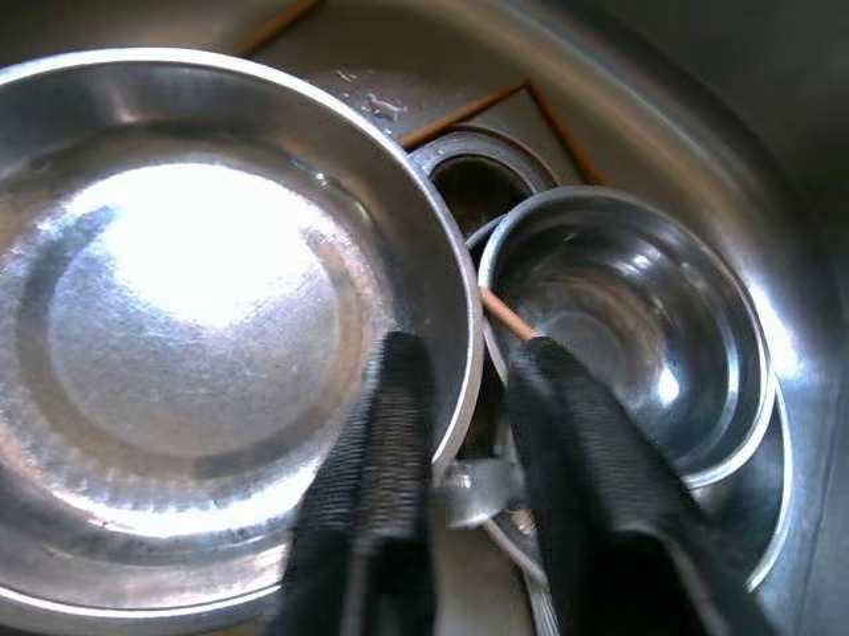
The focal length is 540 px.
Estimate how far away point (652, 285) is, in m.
0.282
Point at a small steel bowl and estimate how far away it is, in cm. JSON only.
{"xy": [593, 265], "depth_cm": 28.2}
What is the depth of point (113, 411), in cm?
17.7
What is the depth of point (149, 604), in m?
0.138
